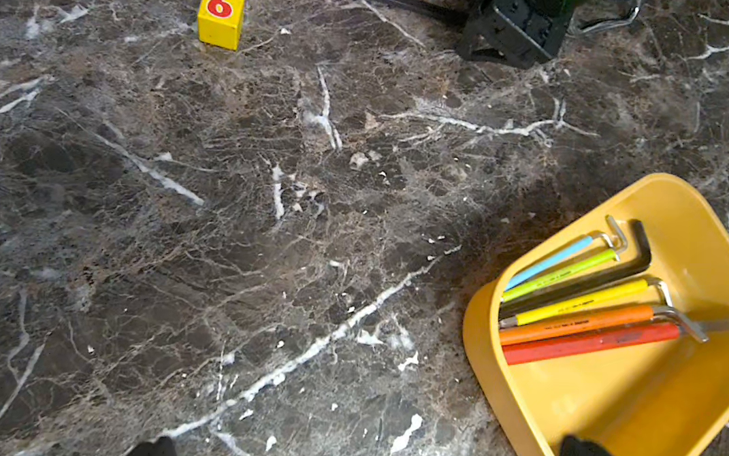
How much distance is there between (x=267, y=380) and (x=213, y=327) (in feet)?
0.16

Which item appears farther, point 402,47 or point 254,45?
point 402,47

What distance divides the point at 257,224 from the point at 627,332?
1.045 ft

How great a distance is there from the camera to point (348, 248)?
0.35 m

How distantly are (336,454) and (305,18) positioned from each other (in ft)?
1.05

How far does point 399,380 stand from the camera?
33.3 centimetres

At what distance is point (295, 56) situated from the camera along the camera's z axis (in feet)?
1.24

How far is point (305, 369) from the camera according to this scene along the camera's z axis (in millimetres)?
318

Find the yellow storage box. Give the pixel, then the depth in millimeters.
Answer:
(638, 406), 373 millimeters

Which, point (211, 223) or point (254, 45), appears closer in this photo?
point (211, 223)

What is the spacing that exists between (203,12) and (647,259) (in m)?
0.42

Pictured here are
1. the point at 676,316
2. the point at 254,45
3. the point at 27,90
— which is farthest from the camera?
the point at 676,316

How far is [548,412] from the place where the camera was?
0.36 meters

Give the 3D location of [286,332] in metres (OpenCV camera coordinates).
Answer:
(-0.053, 0.066, 0.320)

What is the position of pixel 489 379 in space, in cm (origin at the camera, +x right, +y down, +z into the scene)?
(8.5, 9.5, 31.4)

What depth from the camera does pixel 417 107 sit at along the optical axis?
399mm

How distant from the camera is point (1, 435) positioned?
263 millimetres

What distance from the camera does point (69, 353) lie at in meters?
0.28
